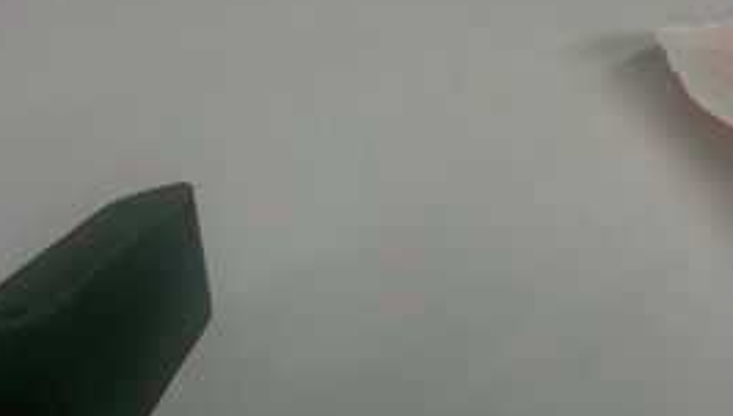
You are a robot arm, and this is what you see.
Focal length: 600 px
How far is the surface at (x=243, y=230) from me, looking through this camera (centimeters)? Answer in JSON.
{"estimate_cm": 16.6}
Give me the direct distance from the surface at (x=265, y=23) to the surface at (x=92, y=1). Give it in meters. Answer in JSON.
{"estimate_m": 0.069}
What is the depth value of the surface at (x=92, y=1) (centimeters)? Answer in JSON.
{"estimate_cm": 24.8}
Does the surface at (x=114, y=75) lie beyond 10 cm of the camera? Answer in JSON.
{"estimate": true}
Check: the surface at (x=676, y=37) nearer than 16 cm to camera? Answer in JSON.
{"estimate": false}
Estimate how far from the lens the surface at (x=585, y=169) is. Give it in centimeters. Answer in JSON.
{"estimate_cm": 18.4}
